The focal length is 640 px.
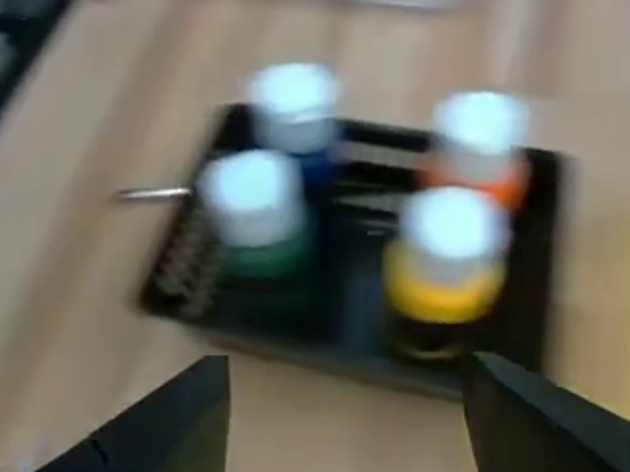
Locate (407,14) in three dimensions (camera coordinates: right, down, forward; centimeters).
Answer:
(5.7, -13.6, 40.9)

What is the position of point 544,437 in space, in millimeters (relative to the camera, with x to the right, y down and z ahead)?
(28, 25, 79)

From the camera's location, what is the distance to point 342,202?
320 mm

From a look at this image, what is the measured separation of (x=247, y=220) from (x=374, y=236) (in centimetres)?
11.7

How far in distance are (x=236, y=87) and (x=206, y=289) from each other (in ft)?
0.55

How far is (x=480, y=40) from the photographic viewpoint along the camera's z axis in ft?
1.29

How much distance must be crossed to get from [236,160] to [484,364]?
137 mm

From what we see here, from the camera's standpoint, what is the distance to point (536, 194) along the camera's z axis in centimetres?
27.1

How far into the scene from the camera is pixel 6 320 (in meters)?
0.30

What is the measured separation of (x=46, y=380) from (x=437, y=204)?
196mm

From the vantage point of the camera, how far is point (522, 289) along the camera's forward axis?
0.835 ft

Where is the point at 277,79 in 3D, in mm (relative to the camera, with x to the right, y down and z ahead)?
(-14, -56, 237)

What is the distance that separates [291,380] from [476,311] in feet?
0.31

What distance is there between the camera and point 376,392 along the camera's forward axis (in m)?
0.27

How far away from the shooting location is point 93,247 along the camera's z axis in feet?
1.07

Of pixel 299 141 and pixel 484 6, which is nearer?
pixel 299 141

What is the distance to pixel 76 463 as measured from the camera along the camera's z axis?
66 mm

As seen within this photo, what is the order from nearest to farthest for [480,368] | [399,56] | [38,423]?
[480,368]
[38,423]
[399,56]

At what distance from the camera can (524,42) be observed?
38.8cm

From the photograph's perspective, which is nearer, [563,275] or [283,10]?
[563,275]

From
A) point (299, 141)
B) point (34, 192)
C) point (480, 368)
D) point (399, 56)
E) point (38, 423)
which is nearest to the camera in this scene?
point (480, 368)

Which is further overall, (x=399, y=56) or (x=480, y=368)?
(x=399, y=56)

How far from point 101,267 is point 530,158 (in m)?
0.21
